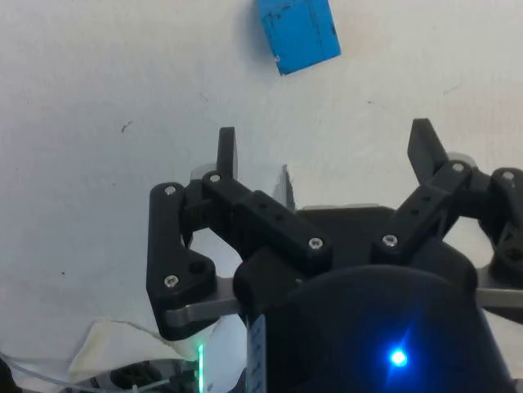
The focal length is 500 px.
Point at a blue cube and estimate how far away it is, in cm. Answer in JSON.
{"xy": [297, 32], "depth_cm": 36.2}
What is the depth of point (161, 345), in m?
0.640
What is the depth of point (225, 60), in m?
0.426
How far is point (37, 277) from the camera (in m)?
0.573
